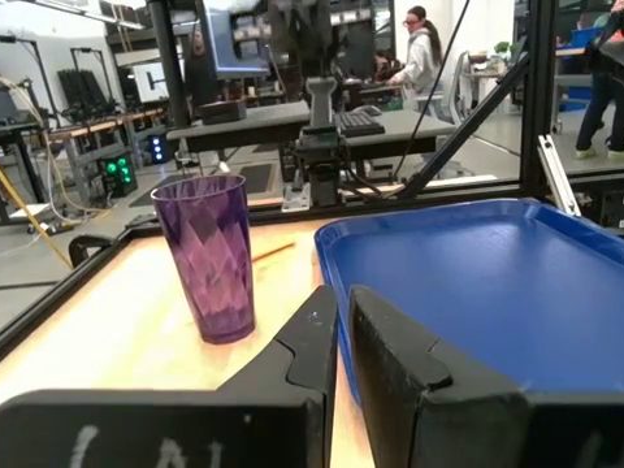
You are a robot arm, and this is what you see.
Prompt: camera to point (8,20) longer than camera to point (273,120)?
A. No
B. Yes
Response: B

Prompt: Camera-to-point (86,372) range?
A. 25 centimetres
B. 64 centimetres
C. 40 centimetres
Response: C

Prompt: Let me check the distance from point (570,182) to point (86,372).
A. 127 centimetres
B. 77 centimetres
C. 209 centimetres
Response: B

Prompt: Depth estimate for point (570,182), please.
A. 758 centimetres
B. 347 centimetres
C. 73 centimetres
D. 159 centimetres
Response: C

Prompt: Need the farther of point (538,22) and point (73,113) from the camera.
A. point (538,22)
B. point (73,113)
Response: B

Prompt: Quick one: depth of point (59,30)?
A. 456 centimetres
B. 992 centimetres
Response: A

